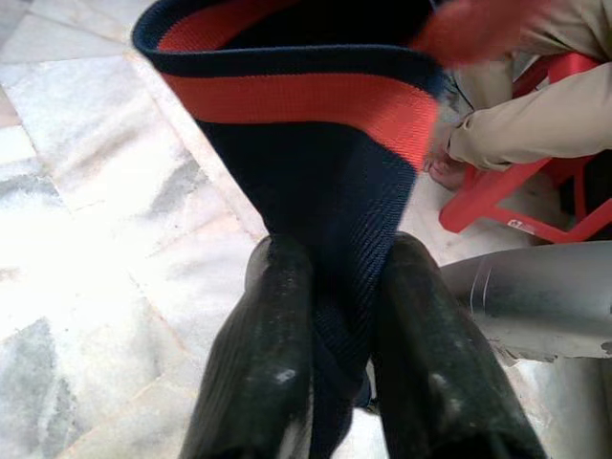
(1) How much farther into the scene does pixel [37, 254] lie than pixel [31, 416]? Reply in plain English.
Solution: Behind pixel [31, 416], at a greater camera distance, sits pixel [37, 254], by 12.2 cm.
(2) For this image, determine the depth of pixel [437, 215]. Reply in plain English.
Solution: The distance between the lens and pixel [437, 215] is 101.5 cm.
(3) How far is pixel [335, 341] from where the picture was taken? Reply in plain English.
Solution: In this image, the depth of pixel [335, 341] is roughly 7.7 cm.
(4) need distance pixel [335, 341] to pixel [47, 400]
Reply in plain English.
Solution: Taking depth into account, pixel [335, 341] and pixel [47, 400] are 83.5 cm apart.
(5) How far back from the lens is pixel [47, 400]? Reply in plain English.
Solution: Along the camera's viewing axis, pixel [47, 400] is 69.3 cm out.
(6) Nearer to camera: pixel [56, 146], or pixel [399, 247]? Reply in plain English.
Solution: Of the two, pixel [56, 146] and pixel [399, 247], the one nearest the camera is pixel [399, 247].
